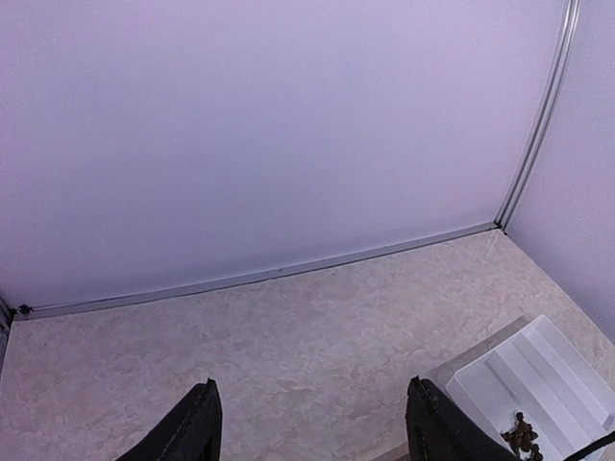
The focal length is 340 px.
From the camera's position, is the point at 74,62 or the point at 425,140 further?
the point at 425,140

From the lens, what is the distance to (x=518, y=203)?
815 mm

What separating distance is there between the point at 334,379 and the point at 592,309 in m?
0.688

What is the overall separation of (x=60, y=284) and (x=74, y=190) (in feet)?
0.624

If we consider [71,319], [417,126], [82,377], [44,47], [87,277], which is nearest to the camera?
[44,47]

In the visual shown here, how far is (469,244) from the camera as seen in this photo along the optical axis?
743 mm

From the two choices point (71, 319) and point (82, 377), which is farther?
point (71, 319)

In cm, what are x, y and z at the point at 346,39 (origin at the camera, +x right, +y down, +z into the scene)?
(5.4, -27.2, 42.9)

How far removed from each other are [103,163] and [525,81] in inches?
32.44

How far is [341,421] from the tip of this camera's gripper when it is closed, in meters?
0.359

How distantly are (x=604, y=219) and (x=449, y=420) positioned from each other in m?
0.830

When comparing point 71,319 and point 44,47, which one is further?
point 71,319

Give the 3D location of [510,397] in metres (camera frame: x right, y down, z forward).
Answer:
(0.313, 0.257, 0.419)

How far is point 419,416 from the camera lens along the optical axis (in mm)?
82

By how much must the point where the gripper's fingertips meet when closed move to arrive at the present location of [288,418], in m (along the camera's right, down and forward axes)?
(-0.027, 0.189, 0.296)

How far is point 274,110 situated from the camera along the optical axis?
18.01 inches

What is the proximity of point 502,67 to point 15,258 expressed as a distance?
0.958 m

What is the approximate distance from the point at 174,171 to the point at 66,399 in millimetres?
365

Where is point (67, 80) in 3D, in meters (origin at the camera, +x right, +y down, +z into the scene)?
(-0.297, -0.186, 0.316)

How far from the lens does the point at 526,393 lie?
16.21 inches

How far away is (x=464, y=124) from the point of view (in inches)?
23.96

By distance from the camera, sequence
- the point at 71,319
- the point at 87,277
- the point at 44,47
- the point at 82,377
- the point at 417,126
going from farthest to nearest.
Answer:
the point at 417,126
the point at 87,277
the point at 71,319
the point at 82,377
the point at 44,47

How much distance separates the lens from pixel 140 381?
0.399 metres

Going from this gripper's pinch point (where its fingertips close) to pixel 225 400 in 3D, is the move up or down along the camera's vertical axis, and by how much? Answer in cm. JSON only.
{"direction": "down", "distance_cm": 17.1}

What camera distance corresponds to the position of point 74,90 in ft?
1.075

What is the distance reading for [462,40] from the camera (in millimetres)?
489

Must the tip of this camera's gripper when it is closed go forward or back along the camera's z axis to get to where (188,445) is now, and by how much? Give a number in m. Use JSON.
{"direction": "back", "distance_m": 0.026}
